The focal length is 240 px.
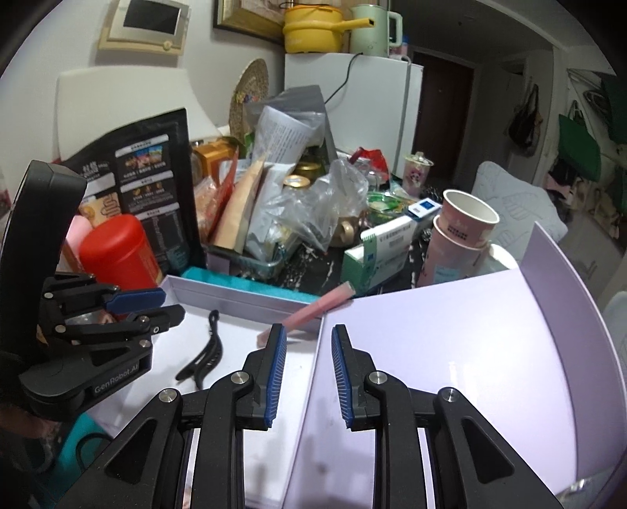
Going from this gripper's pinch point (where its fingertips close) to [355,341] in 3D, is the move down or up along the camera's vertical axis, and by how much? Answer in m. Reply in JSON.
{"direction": "down", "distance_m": 0.032}

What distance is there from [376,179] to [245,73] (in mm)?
413

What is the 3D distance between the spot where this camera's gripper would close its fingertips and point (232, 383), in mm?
61

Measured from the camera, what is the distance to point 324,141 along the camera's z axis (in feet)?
1.547

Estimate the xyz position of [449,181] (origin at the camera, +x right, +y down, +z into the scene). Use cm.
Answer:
(213.2, -129.6, 303.2)

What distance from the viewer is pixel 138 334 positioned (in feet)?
0.383

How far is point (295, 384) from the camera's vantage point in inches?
9.83

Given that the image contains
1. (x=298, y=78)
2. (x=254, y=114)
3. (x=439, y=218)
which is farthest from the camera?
(x=298, y=78)

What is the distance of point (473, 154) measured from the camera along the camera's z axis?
236.1 centimetres

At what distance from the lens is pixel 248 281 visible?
0.361m

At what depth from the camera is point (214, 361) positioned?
10.07 inches

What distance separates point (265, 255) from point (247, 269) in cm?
4.7

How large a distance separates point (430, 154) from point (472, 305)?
369.3cm

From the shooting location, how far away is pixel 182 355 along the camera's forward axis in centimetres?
26.4

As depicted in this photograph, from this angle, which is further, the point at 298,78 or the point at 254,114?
the point at 298,78

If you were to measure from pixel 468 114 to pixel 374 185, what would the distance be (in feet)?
10.905

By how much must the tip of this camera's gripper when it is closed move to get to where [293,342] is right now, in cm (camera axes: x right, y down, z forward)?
(-2.0, 5.8, 16.3)

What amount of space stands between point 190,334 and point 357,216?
0.321 meters

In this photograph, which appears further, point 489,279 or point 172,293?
point 172,293

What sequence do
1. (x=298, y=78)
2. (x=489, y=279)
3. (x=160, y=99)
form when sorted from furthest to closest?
(x=298, y=78) > (x=160, y=99) > (x=489, y=279)

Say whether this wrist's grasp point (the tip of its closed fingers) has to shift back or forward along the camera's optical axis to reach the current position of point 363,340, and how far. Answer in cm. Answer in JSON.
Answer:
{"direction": "forward", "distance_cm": 8.1}

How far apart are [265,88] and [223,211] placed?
0.459 metres

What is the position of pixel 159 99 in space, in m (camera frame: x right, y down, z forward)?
(-0.315, -0.356, 0.344)

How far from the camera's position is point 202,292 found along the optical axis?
297mm

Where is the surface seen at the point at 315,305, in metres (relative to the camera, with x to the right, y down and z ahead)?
(0.008, 0.041, 0.258)

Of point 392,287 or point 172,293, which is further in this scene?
point 392,287

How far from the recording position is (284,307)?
0.282m
